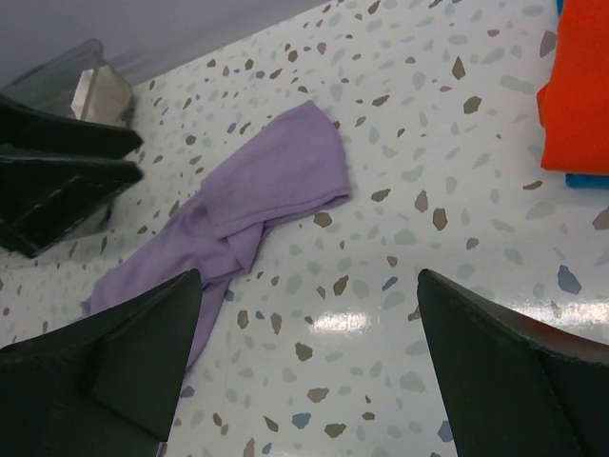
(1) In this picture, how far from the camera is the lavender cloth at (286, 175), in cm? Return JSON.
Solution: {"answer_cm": 38.5}
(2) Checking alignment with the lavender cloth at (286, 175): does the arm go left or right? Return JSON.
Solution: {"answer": "left"}
